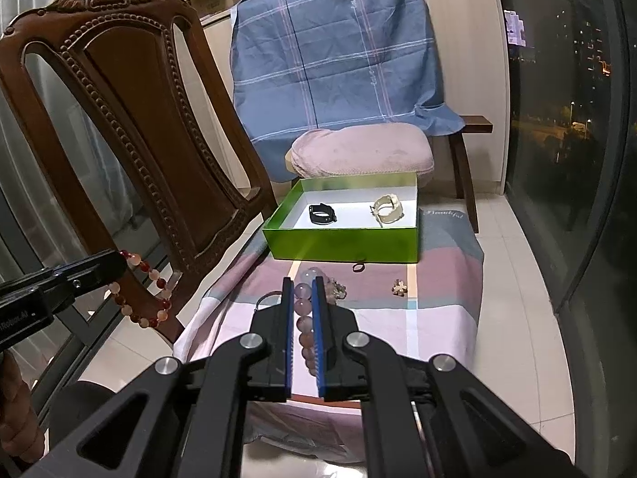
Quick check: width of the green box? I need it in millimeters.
297

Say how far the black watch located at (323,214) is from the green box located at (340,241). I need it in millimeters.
162

